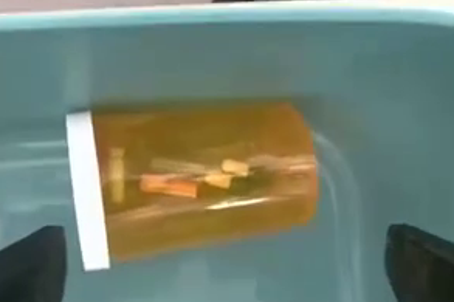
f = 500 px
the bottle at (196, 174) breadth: 1.6 inches
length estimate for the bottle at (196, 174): 2.7 inches
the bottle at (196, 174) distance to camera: 5.5 inches
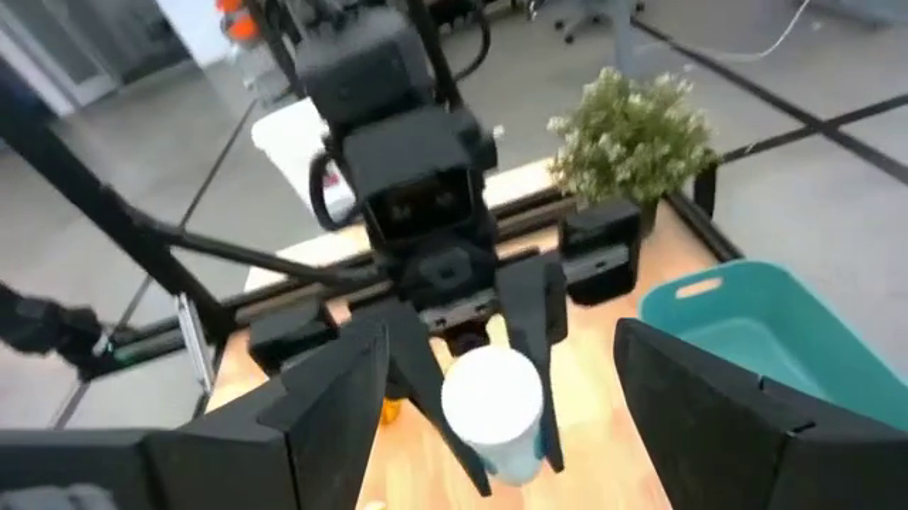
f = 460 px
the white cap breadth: 1.0 inches
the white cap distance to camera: 4.6 inches
